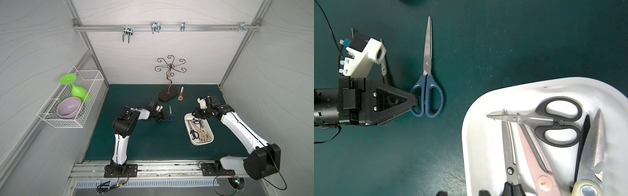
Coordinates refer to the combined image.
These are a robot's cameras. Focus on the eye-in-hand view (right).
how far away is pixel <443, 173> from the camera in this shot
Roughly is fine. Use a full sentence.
The distance from the camera to pixel <443, 173> is 0.27 m.

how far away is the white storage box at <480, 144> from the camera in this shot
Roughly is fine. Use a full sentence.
The distance from the camera to the white storage box at <480, 144> is 0.23 m.

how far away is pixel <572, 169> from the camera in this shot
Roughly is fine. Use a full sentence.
The distance from the camera to pixel <572, 169> is 0.21 m.

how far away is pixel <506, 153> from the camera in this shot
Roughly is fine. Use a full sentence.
The distance from the camera to pixel <506, 153> is 0.24 m.

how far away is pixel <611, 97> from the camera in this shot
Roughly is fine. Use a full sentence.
The distance from the camera to pixel <611, 97> is 0.17 m.

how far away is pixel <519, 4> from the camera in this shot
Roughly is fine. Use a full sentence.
The distance from the camera to pixel <519, 4> is 0.25 m.

